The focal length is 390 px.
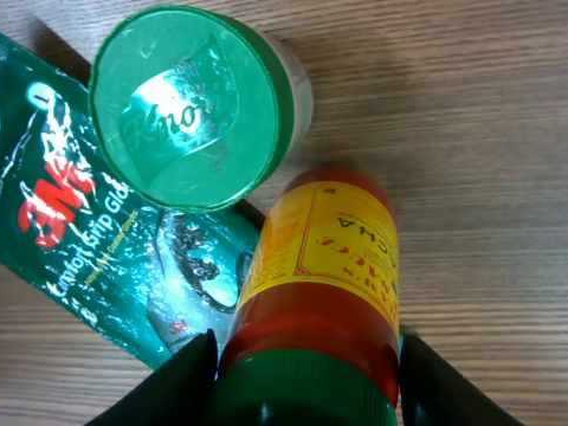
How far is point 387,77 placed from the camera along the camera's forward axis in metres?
0.187

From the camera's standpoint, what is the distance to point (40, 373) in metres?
0.306

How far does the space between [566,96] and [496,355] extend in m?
0.152

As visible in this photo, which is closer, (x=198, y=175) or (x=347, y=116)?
(x=198, y=175)

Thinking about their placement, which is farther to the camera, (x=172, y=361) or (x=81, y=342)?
(x=81, y=342)

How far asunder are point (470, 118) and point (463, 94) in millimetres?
13

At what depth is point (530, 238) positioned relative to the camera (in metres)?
0.199

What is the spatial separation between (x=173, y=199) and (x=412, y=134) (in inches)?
4.89

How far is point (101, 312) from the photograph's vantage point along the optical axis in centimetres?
25.4

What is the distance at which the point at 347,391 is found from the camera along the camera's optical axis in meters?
0.071

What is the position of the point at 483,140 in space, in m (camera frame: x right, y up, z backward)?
(0.101, 0.037, -0.188)

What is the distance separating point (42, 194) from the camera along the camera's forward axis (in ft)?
0.762

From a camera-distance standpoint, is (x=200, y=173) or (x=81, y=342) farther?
(x=81, y=342)

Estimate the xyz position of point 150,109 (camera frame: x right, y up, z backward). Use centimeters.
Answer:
(-4.4, 3.4, -12.9)

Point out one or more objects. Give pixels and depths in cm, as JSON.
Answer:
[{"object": "green-lidded jar", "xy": [187, 108], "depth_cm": 12.7}, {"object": "sauce bottle", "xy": [323, 253], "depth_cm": 10.2}, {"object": "table", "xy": [548, 178], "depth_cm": 18.7}, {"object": "green glove packet", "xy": [40, 225], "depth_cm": 23.9}]

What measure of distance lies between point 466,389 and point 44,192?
0.797 feet

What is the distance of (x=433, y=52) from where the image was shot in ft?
0.590

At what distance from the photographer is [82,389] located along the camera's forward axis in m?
0.303
